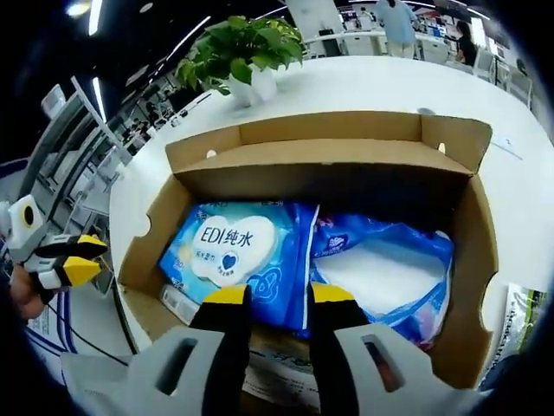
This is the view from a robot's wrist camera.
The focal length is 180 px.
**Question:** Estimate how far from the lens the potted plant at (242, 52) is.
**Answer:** around 0.324m

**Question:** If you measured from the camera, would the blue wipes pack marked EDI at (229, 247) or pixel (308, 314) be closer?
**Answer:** pixel (308, 314)

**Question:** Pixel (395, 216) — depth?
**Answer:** around 0.114m

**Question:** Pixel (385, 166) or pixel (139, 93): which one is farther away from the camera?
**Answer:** pixel (139, 93)

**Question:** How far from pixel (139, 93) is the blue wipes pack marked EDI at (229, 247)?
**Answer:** around 6.513m

